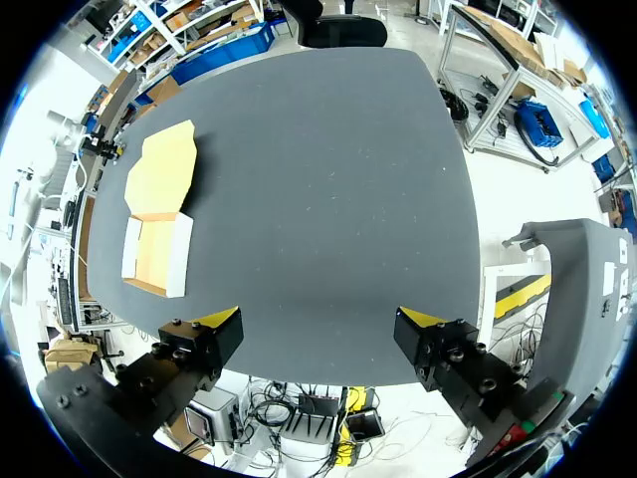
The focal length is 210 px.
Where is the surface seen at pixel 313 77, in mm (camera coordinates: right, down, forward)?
(-16, -337, 341)

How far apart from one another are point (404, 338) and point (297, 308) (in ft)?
0.645

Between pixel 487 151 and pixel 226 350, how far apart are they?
152.8cm

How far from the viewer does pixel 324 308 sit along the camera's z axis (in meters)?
0.267

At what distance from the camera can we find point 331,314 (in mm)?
264

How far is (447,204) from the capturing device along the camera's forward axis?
0.853 feet

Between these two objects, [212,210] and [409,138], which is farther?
[212,210]

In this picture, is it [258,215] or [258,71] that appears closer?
[258,215]

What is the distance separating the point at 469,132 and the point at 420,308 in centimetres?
120.0

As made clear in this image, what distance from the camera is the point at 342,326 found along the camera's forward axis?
0.849ft

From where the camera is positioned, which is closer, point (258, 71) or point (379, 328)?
point (379, 328)

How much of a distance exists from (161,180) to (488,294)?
4.247 feet

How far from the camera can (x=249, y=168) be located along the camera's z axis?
32.2 cm

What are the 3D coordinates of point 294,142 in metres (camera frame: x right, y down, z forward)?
(-0.044, -0.158, 0.316)

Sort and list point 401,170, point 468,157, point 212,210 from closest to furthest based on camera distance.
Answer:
point 401,170
point 212,210
point 468,157

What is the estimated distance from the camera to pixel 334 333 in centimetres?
25.9

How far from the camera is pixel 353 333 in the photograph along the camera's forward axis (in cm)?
25.5

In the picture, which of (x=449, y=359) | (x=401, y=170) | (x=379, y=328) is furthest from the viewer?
(x=401, y=170)

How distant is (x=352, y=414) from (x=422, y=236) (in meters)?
1.103

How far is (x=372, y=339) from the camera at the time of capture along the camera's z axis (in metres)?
0.249

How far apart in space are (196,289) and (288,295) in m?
0.169

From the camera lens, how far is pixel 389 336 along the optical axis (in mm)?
246

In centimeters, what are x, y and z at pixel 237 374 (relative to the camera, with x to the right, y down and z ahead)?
(-46.3, 75.2, 92.0)
